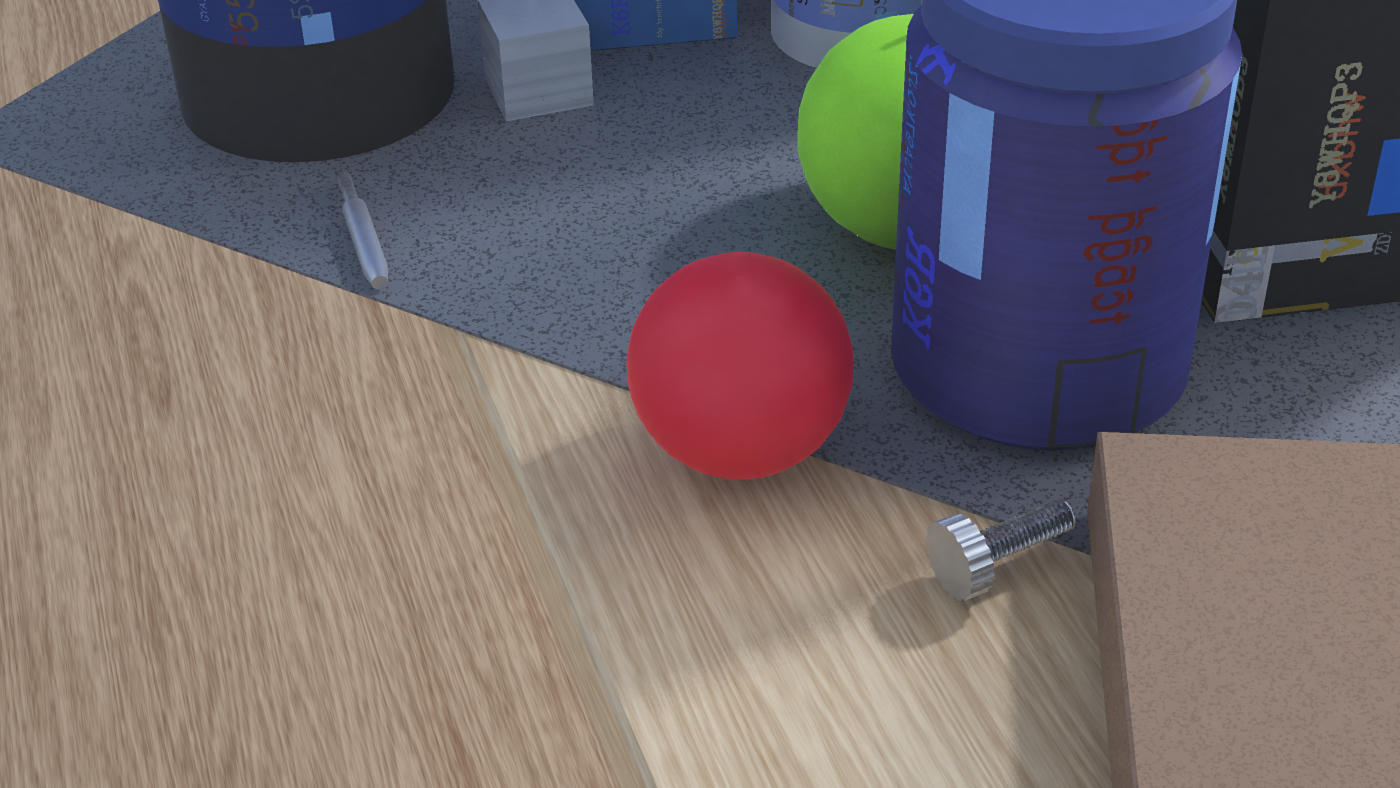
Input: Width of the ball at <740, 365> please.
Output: 0.05m.
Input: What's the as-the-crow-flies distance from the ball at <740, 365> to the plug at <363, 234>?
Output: 0.16m.
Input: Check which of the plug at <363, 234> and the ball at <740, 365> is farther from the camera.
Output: The plug.
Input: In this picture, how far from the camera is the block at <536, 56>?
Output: 0.63m.
